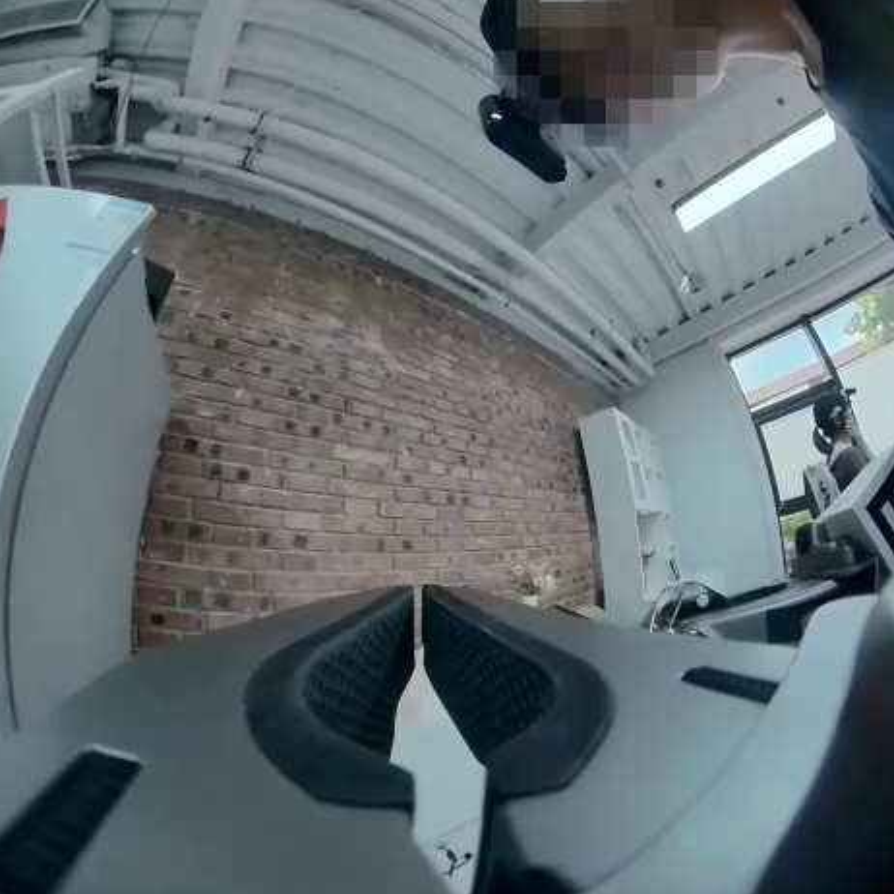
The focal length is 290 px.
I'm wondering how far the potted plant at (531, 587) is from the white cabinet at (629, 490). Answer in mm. Around 1185 mm.
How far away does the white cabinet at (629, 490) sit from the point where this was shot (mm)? Depth: 1670 mm.
